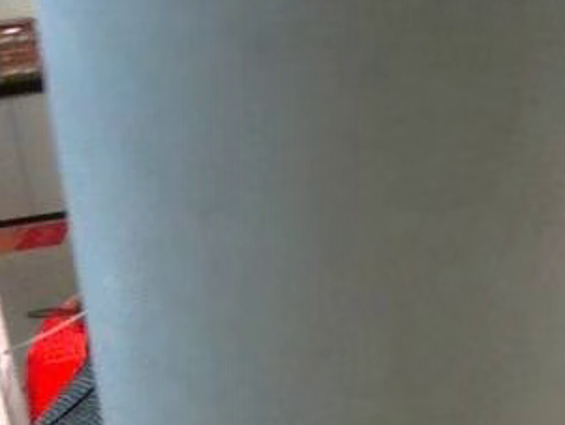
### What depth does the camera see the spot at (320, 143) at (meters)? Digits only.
0.043

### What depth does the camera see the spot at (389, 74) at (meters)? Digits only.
0.041

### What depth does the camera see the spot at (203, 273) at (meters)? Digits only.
0.049

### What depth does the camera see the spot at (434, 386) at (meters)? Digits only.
0.049

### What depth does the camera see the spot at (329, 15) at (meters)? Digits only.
0.040

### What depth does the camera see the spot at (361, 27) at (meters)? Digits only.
0.040

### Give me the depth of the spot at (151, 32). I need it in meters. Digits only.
0.043

